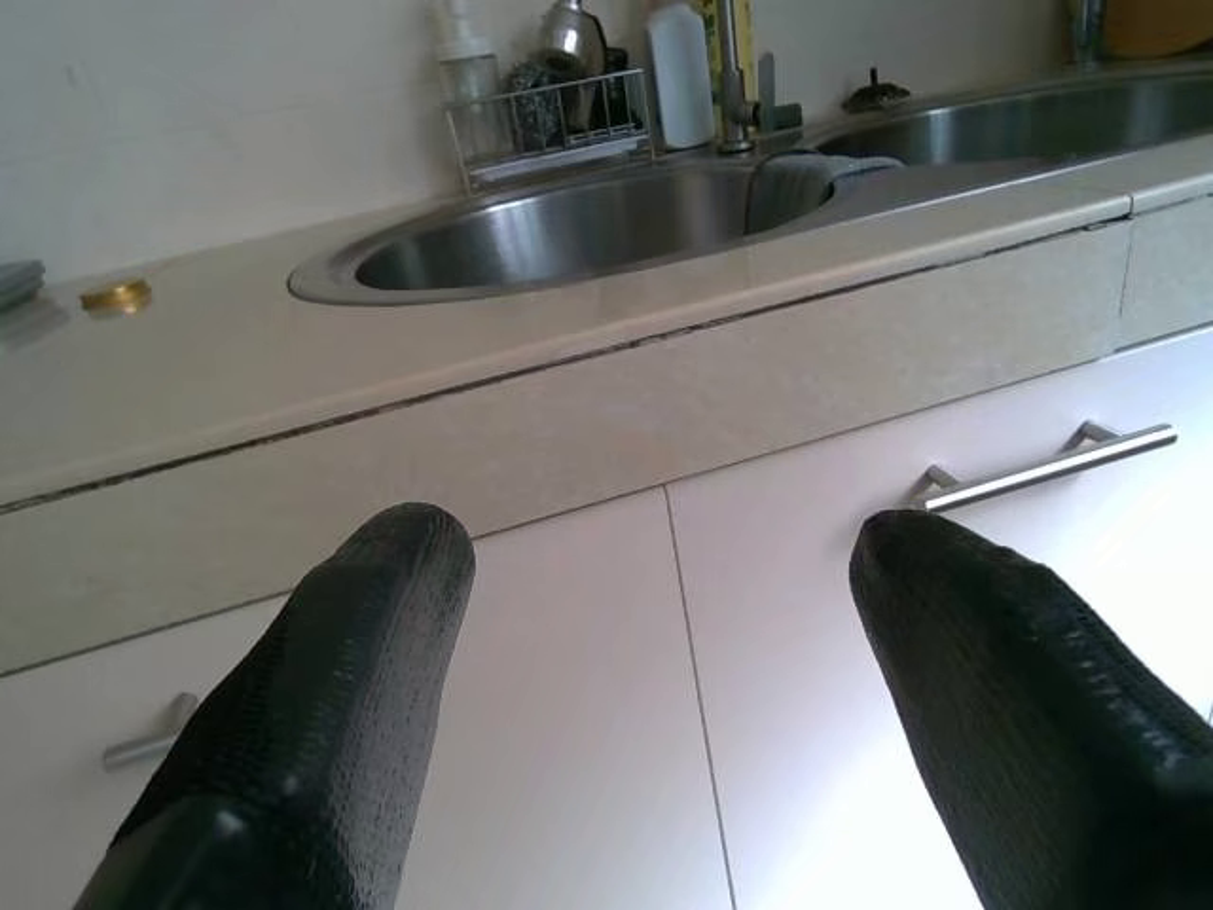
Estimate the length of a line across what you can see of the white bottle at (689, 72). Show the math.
Physical span ≈ 5.8 cm
Opposite edges: (654, 78), (708, 70)
Span in pixels = √((708 − 654)² + (78 − 70)²) = 55 px
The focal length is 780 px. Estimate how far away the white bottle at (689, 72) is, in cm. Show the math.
Depth = focal length × physical span ÷ span in pixels = 780 × 5.8 ÷ 55 = 82.3 cm
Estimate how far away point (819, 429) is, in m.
0.384
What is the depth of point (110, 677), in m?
0.342
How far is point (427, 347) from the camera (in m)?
0.352
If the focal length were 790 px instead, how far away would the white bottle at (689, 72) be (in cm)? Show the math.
Depth = focal length × physical span ÷ span in pixels = 790 × 5.8 ÷ 55 = 83.3 cm
